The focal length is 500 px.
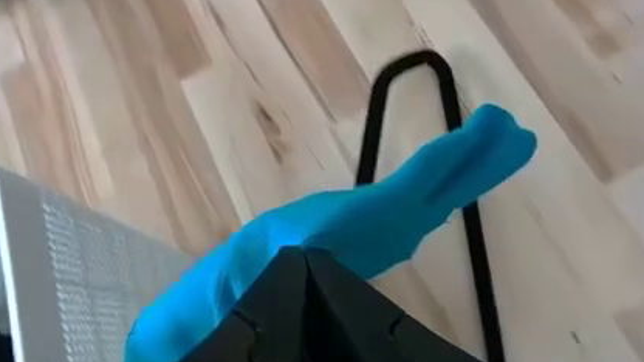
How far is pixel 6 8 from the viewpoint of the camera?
18.80 inches

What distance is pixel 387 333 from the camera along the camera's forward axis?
0.070 metres

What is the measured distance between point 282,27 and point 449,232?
0.208 m

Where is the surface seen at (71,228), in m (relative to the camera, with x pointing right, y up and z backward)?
(-0.115, -0.022, -0.218)

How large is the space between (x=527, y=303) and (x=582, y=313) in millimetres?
30

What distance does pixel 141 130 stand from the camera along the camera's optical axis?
1.348 feet

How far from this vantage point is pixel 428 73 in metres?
0.379

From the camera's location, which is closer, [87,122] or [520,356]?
[520,356]

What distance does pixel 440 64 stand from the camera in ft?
1.238

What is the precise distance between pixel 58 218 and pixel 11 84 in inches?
12.78

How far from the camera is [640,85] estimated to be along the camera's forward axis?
35.3 centimetres

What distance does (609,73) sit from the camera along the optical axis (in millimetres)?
357

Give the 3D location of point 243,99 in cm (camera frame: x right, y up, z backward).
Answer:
(-6.4, 6.5, -40.0)

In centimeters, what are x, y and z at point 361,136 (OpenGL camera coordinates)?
(2.7, 3.2, -37.5)

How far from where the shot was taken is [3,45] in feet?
1.530

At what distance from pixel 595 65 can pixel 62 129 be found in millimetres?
420

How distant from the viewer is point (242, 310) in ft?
0.244

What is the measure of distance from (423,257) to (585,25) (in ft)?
0.636

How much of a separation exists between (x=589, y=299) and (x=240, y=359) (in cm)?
31.6

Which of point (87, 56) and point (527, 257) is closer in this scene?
point (527, 257)
